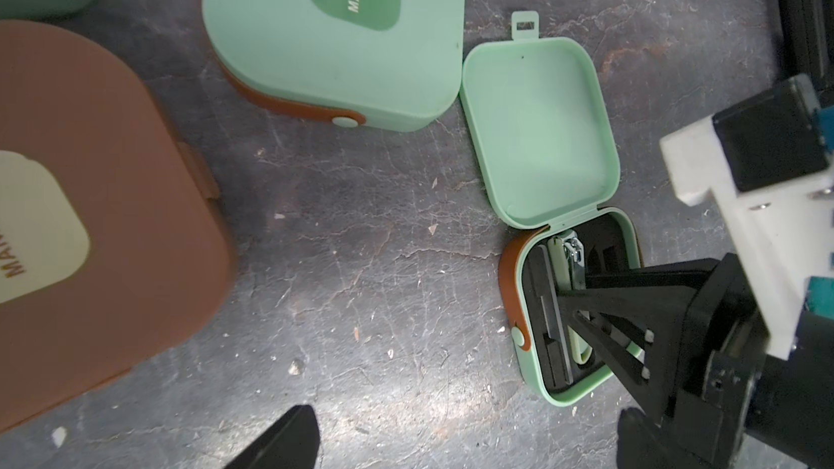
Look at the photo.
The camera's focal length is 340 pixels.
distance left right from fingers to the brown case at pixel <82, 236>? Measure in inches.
5 to the left
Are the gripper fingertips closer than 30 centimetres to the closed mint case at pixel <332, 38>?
yep
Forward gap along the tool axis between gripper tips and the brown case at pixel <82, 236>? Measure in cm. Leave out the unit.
3
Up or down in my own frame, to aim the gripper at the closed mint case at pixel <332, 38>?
up
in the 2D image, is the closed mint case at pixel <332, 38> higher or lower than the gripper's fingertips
higher
